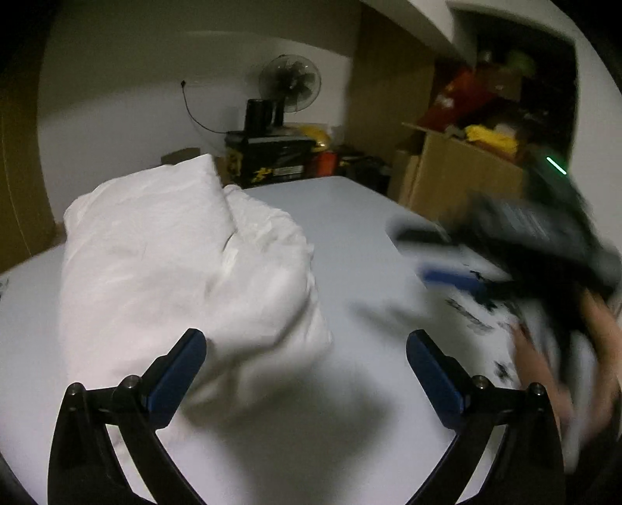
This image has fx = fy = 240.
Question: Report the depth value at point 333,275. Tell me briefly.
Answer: Point 333,275 sits about 356 mm away.

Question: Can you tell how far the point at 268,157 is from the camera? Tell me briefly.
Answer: The camera is 1380 mm from the point at 268,157.

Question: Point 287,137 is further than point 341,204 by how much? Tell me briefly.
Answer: 806 mm farther.

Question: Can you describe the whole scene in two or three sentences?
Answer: A bunched-up white cloth lies on a pale table, with the two dark jaws of a gripper in the foreground. On the right, a hand holds a blurry black device. Behind the table are a fan, an open cardboard box and assorted clutter near a white wall.

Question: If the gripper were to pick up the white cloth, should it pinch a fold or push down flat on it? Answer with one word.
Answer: Pinch

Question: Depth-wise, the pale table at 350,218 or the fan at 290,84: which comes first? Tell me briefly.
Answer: Going with the pale table.

